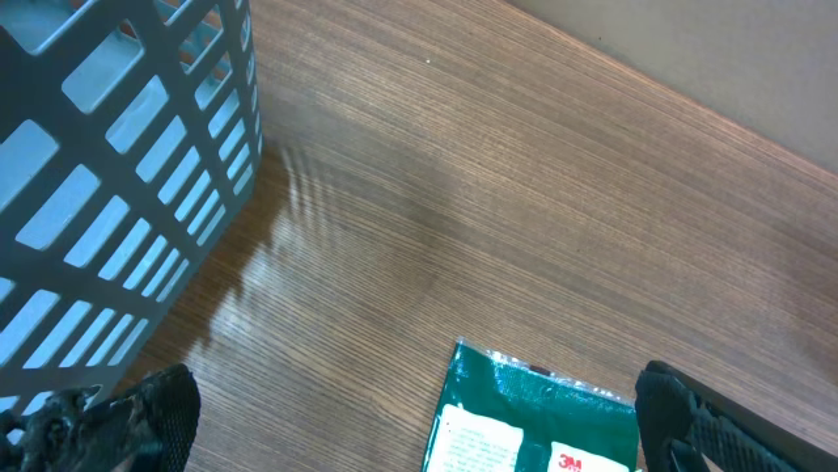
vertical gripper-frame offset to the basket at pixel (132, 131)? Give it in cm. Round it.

up: 4

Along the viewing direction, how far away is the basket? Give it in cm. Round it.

15

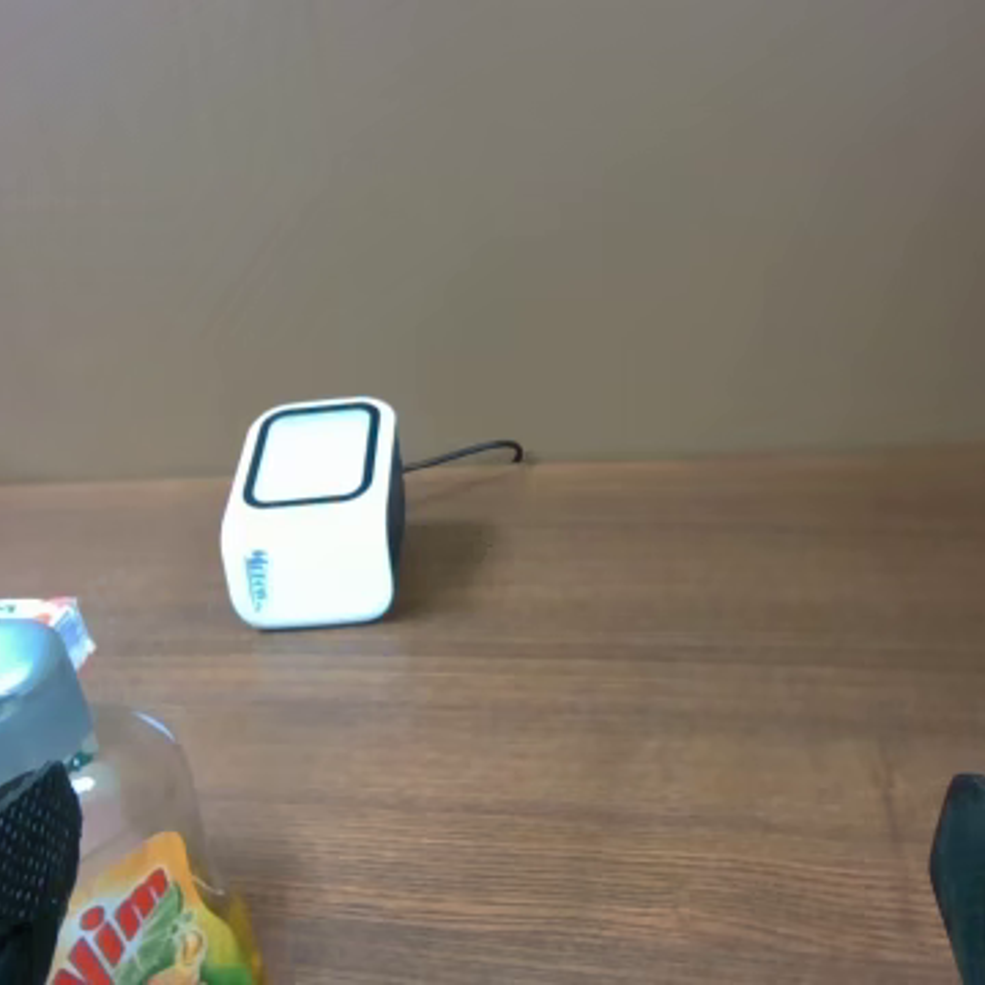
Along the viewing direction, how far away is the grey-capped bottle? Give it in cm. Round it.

17

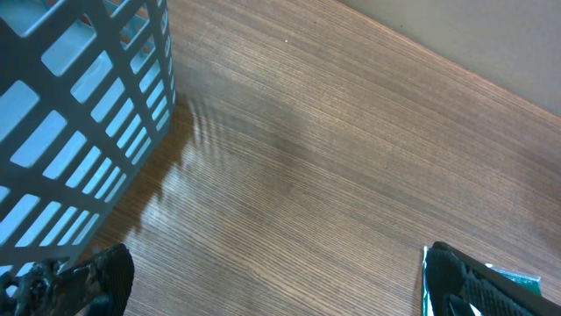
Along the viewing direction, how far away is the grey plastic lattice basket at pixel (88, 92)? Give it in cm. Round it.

15

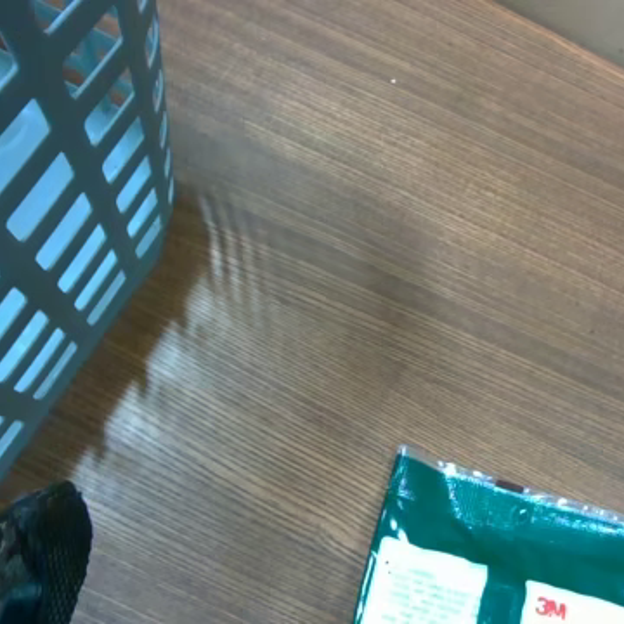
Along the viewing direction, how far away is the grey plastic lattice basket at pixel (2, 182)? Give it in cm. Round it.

14

